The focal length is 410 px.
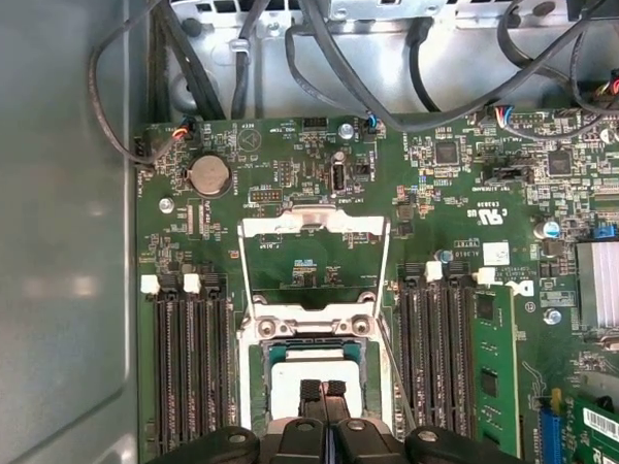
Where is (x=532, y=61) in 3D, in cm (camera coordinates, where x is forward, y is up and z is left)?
(20.1, 8.3, -10.8)

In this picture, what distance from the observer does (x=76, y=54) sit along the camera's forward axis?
167mm

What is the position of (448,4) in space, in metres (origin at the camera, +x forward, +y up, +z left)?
(0.225, 0.124, -0.076)

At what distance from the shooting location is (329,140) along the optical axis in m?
0.215

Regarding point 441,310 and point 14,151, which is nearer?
point 14,151

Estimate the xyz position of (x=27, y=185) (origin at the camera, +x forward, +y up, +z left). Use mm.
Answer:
(134, 16, 94)

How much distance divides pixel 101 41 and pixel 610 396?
0.880ft

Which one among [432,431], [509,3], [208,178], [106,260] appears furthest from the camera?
[509,3]

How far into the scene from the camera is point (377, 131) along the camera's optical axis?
0.704 ft

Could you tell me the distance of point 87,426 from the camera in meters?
0.161

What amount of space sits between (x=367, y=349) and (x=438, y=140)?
11.3 centimetres

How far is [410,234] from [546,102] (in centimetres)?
10.9

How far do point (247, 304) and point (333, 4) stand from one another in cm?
13.9

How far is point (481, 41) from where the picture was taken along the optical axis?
23.4cm

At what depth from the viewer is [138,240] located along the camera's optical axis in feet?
0.689

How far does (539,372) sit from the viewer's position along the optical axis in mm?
205

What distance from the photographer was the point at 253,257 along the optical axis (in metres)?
0.209

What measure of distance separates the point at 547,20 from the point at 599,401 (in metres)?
0.203

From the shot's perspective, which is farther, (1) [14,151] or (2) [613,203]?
(2) [613,203]

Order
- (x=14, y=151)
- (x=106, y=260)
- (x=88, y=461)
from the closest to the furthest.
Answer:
(x=14, y=151) < (x=88, y=461) < (x=106, y=260)

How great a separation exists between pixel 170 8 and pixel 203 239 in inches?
4.93

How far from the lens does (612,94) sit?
0.212 meters

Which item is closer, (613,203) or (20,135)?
(20,135)
